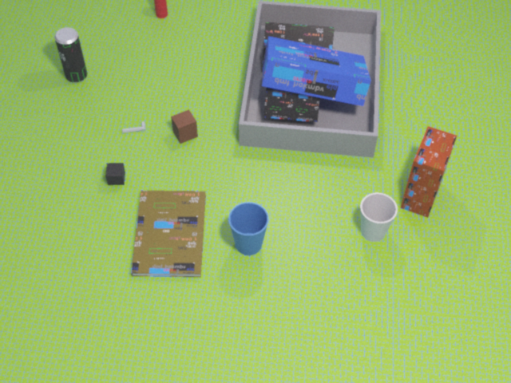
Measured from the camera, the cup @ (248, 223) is 5.2 feet away.
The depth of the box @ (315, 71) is 5.4 feet.
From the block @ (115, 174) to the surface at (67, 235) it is 0.5 feet.
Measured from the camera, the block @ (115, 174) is 5.4 feet away.
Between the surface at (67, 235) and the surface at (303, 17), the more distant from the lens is the surface at (303, 17).
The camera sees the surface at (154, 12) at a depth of 6.5 feet.
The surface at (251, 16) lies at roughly 6.5 feet from the camera.
